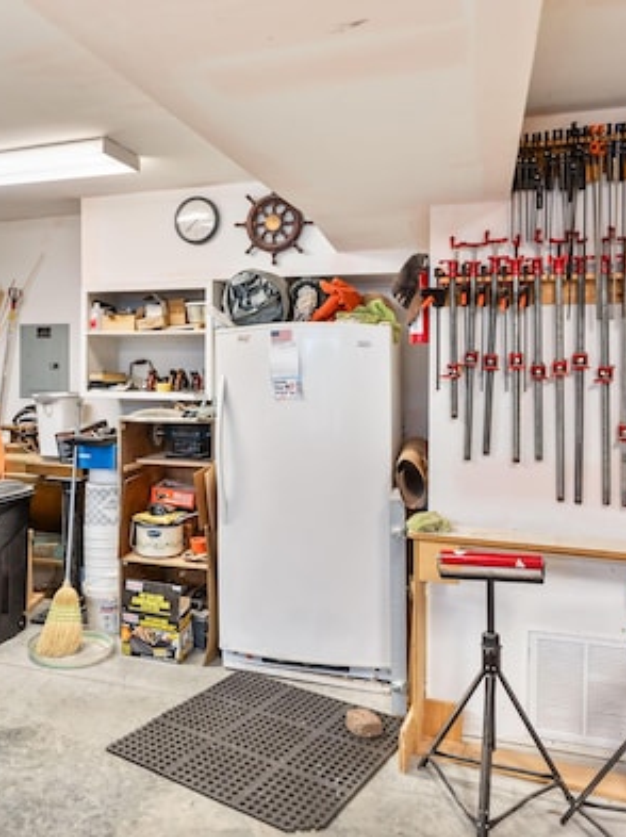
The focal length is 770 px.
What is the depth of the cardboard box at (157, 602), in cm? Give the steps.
Endpoints: (123, 595), (191, 604)
Actual size ≈ 36.1 cm
Size in the image = √((191 − 123)² + (604 − 595)²) = 69 px
Depth = focal length × actual size / size in the image = 770 × 36.1 / 69 = 402.9 cm
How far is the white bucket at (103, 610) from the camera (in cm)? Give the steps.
Endpoints: (101, 578), (102, 633)
Actual size ≈ 30.9 cm
Size in the image = √((102 − 101)² + (633 − 578)²) = 55 px
Depth = focal length × actual size / size in the image = 770 × 30.9 / 55 = 432.6 cm
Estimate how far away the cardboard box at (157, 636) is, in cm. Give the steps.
Endpoints: (120, 635), (193, 637)
Actual size ≈ 38.0 cm
Size in the image = √((193 − 120)² + (637 − 635)²) = 73 px
Depth = focal length × actual size / size in the image = 770 × 38.0 / 73 = 400.8 cm
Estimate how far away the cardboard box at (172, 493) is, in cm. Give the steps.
Endpoints: (149, 497), (195, 497)
Actual size ≈ 25.1 cm
Size in the image = 195 − 149 = 46 px
Depth = focal length × actual size / size in the image = 770 × 25.1 / 46 = 420.2 cm
